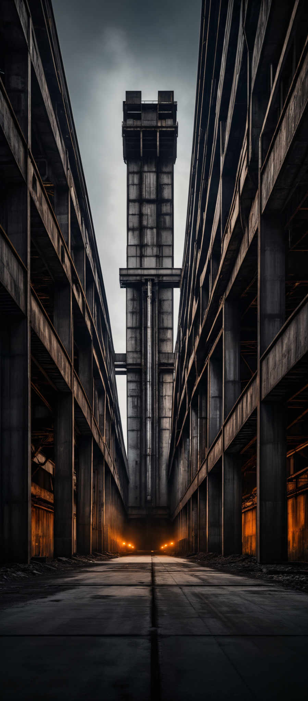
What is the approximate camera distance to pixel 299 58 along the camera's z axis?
14.3 m

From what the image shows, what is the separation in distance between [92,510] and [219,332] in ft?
47.3

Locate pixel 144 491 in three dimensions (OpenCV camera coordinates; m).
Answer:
(-1.02, 14.54, 65.38)

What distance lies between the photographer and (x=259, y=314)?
16875 mm

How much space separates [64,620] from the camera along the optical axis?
5.92 m

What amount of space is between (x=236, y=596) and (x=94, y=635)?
11.7 ft

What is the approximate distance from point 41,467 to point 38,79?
1950cm

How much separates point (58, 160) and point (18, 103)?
263 inches

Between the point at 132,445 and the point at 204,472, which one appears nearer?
the point at 204,472

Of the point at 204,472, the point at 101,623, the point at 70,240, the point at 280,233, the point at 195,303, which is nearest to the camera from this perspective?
the point at 101,623

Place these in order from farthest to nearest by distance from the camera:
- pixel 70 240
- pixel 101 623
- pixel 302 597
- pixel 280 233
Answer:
pixel 70 240 → pixel 280 233 → pixel 302 597 → pixel 101 623

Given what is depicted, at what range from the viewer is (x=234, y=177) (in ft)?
85.0

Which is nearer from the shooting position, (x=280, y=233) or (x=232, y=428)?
(x=280, y=233)

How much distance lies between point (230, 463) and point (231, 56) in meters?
14.8

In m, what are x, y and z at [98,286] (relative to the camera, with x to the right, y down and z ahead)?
(-3.34, -3.87, 38.16)

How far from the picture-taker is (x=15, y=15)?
16.6 m

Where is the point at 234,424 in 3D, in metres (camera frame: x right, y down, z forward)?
(2.79, 2.59, 22.05)

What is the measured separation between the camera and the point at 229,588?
31.2ft

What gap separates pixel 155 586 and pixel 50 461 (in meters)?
26.9

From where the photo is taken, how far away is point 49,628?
5348 millimetres

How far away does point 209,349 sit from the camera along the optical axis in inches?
1313

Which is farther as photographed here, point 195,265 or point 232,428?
point 195,265

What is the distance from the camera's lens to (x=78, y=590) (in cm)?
952
